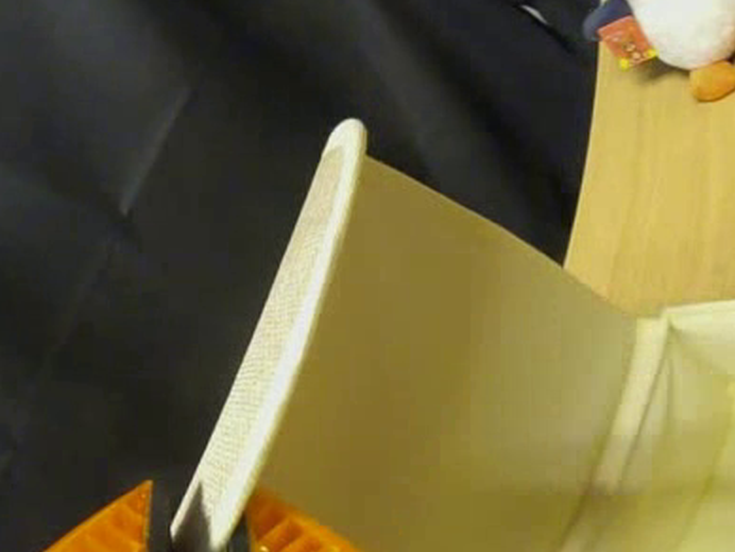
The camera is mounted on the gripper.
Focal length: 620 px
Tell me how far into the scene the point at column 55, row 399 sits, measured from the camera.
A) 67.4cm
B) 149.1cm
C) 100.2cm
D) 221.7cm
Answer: A)
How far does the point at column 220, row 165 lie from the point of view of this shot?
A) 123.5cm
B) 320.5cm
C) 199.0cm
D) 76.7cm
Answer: D)
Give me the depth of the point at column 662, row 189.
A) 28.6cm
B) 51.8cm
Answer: B)
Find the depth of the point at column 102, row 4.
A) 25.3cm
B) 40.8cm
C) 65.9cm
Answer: C)
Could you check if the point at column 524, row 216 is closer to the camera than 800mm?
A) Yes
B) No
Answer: B)
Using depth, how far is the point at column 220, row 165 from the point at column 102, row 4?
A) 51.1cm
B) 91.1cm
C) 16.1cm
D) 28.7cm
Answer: D)
